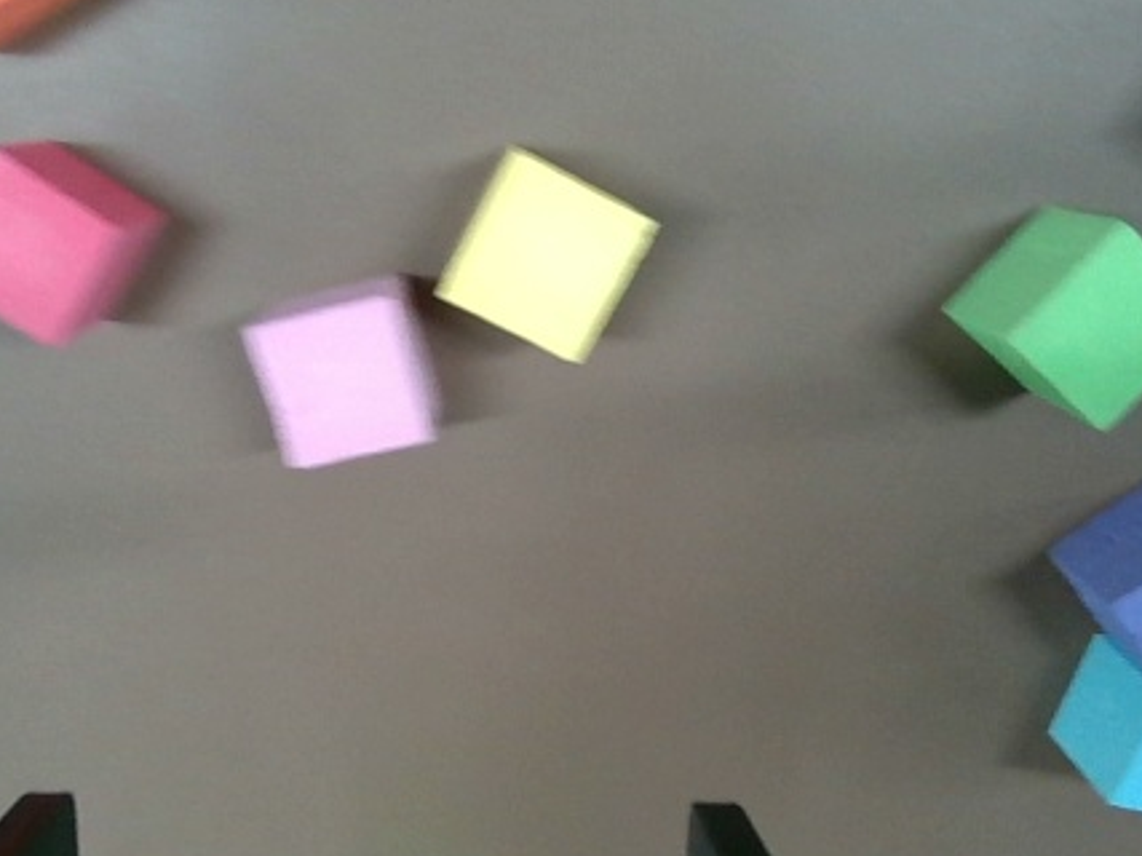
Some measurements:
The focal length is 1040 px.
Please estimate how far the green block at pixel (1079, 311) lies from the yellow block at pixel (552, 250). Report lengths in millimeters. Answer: 208 millimetres
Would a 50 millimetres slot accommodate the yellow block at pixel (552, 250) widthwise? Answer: no
